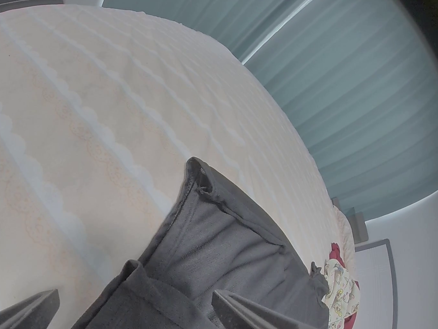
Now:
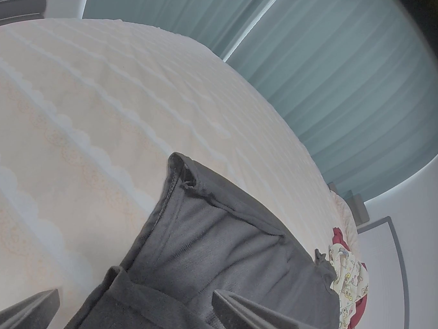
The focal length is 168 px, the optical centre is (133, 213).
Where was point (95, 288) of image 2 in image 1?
[112, 279]
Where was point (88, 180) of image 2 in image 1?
[111, 176]
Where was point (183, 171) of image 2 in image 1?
[199, 176]
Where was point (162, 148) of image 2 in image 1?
[180, 151]
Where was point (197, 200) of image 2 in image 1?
[209, 205]
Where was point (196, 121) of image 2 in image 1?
[213, 126]
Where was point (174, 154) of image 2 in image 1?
[193, 159]
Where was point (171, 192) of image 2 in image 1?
[186, 195]
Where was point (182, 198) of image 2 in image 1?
[196, 201]
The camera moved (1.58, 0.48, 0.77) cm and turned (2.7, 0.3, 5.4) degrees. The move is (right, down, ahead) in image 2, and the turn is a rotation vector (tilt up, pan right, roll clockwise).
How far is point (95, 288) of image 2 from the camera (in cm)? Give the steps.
Same point in image 1: (112, 279)
Lens distortion: too large to triangulate
Depth ≈ 10.8 cm
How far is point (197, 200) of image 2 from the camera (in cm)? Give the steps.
Same point in image 1: (209, 205)
Lens distortion: too large to triangulate
Depth ≈ 16.4 cm
